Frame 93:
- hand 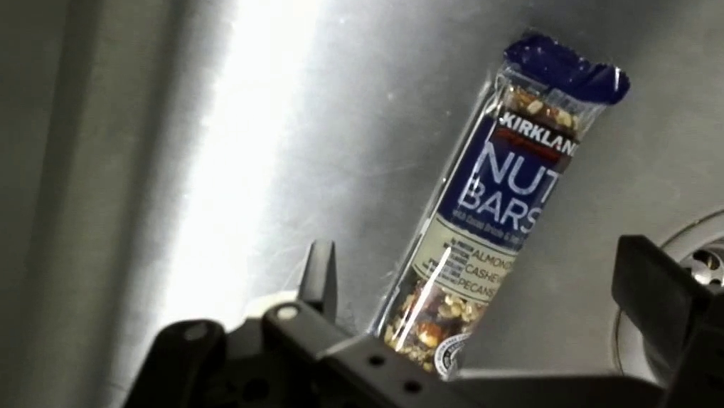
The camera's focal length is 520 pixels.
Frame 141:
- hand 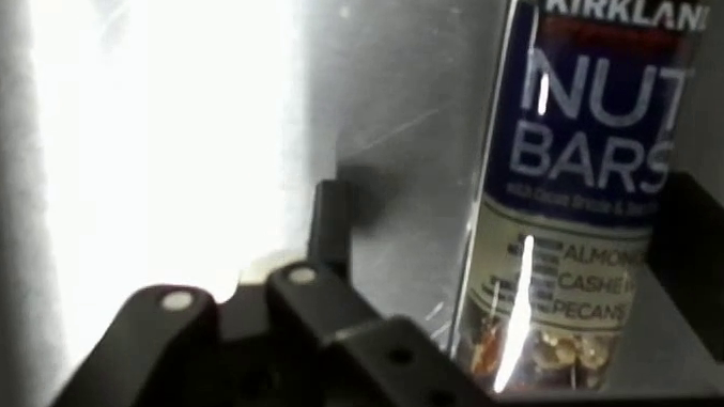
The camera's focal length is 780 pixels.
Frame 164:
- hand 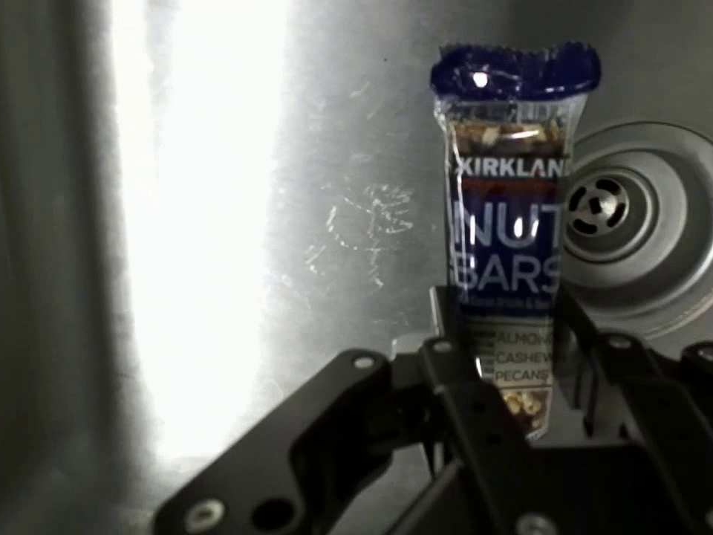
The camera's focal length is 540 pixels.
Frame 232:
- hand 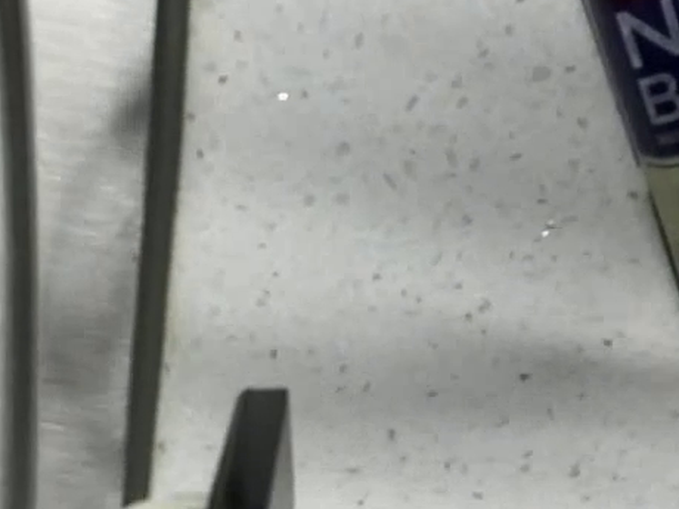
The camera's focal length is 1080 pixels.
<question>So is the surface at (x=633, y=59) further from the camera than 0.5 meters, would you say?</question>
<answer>No</answer>
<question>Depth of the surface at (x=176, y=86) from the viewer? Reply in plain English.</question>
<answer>About 0.232 meters from the camera.</answer>
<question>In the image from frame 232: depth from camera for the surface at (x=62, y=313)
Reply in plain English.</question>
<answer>0.253 meters.</answer>
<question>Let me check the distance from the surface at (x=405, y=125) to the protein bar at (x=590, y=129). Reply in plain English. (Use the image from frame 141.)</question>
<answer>approx 0.040 meters</answer>
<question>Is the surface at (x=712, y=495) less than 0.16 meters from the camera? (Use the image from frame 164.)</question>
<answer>Yes</answer>
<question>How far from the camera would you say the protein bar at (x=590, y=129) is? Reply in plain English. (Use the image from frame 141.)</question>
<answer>It's roughly 0.144 meters from the lens.</answer>
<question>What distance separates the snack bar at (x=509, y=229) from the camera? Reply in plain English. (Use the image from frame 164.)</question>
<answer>It's about 0.141 meters away.</answer>
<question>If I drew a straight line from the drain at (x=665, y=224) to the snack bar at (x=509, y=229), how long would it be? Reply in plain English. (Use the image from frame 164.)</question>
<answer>approx 0.178 meters</answer>
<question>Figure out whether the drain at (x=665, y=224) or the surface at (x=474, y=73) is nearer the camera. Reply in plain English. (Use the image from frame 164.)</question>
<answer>It looks like the surface at (x=474, y=73) is nearer.</answer>
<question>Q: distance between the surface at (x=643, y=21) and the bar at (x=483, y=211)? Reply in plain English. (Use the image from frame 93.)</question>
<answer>The distance is about 0.088 meters.</answer>
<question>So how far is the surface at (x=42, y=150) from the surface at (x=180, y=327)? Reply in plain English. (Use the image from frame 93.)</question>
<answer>It comes to 0.099 meters.</answer>
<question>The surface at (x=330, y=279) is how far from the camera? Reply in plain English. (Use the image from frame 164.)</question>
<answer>Estimated at 0.276 meters.</answer>
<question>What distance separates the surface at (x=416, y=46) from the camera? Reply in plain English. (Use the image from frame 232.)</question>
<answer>Close to 0.228 meters.</answer>
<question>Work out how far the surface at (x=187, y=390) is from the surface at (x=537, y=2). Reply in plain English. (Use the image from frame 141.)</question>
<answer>Somewhere around 0.089 meters.</answer>
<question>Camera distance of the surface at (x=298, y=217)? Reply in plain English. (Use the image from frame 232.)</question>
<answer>It's 0.245 meters away.</answer>
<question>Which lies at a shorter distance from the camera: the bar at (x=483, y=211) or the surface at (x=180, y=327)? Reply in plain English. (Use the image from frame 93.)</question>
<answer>Pretty sure it's the surface at (x=180, y=327).</answer>
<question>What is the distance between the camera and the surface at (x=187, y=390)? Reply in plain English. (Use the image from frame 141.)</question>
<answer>0.113 meters.</answer>
